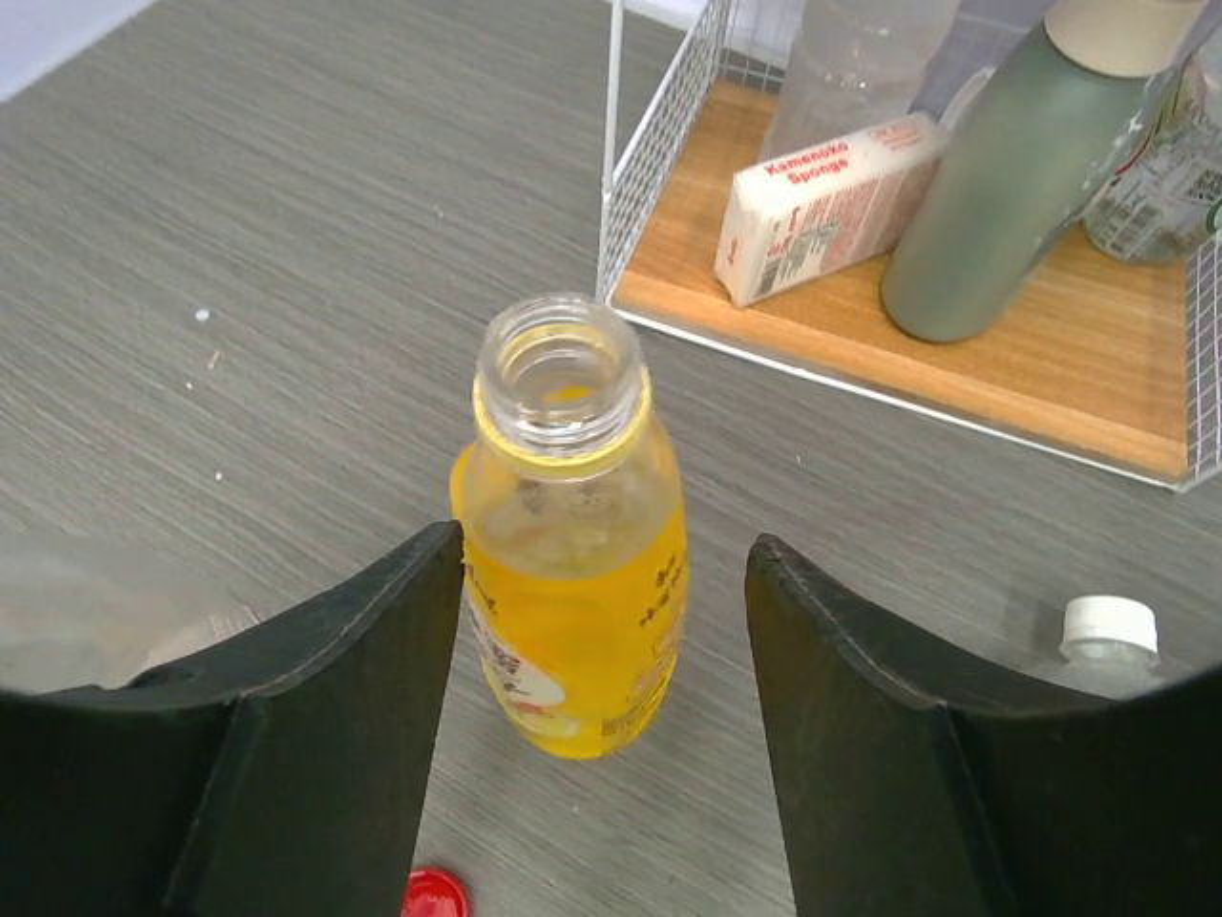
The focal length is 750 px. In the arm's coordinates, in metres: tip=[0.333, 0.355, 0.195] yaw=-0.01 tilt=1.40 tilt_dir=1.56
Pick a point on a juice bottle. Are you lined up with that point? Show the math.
Juice bottle: pixel (571, 575)
Going straight down, the gripper lands at: (599, 548)
Offset right in the image ≈ -0.006 m
Offset up in the image ≈ -0.003 m
Image right, in the arm's axes = (cos(yaw), sin(yaw)) = (cos(-0.01), sin(-0.01)) = (1.000, -0.010)
Image up, in the arm's axes = (-sin(yaw), cos(yaw)) = (0.010, 1.000)
Move = offset right × image right + offset up × image up = -0.006 × (1.000, -0.010) + (-0.003) × (0.010, 1.000) = (-0.006, -0.003) m
New position = tip + move = (0.333, 0.355) + (-0.006, -0.003) = (0.327, 0.352) m
Length of the move = √((-0.006)² + (-0.003)²) = 0.007 m
Lined up (within 0.02 m)? 0.007 < 0.02, so yes
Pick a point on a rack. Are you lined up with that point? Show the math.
Rack: pixel (1068, 392)
Going straight down, the gripper lands at: (599, 548)
Offset right in the image ≈ 0.229 m
Offset up in the image ≈ 0.155 m
Image right, in the arm's axes = (cos(yaw), sin(yaw)) = (cos(-0.01), sin(-0.01)) = (1.000, -0.010)
Image up, in the arm's axes = (-sin(yaw), cos(yaw)) = (0.010, 1.000)
Move = offset right × image right + offset up × image up = 0.229 × (1.000, -0.010) + 0.155 × (0.010, 1.000) = (0.231, 0.153) m
New position = tip + move = (0.333, 0.355) + (0.231, 0.153) = (0.564, 0.508) m
Length of the move = √(0.231² + 0.153²) = 0.277 m
Lined up (within 0.02 m)? 0.277 ≥ 0.02, so no
